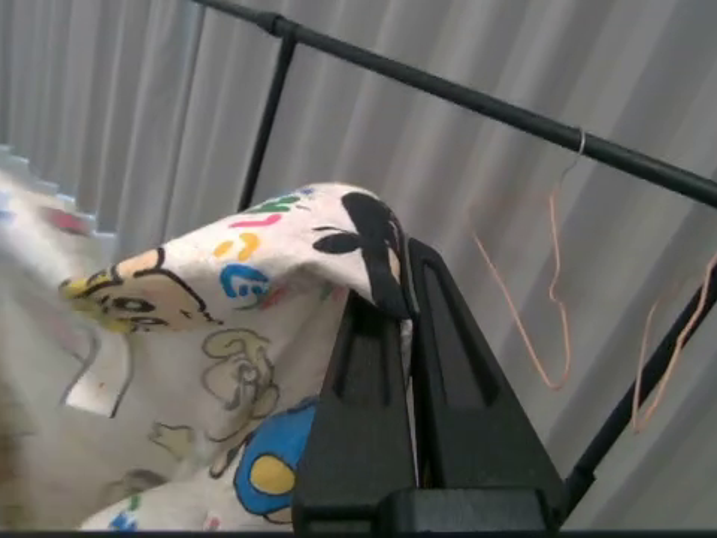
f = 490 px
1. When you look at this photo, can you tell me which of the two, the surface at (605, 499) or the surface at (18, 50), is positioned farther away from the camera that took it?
The surface at (18, 50).
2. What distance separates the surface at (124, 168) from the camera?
6.8 ft.
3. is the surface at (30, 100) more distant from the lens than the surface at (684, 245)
Yes.
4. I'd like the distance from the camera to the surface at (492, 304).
4.2 ft.
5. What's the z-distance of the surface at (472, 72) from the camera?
4.0 ft.
